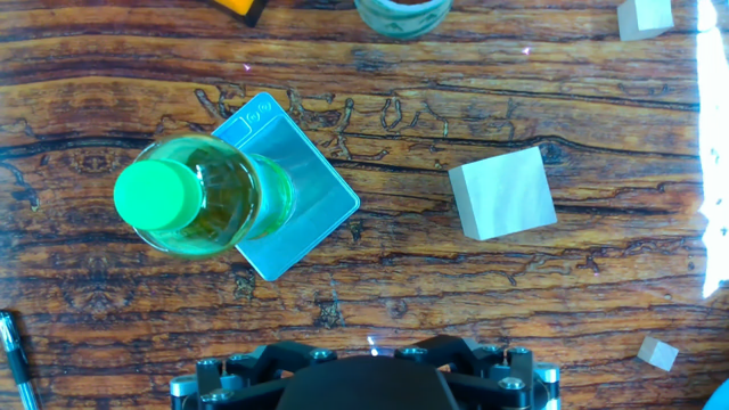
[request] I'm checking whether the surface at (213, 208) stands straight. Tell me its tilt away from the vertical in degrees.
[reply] approximately 28 deg
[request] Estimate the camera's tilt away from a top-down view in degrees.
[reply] approximately 0 deg
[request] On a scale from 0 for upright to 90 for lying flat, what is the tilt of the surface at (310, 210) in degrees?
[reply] approximately 87 deg
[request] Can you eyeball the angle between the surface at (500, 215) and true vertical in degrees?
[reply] approximately 87 deg
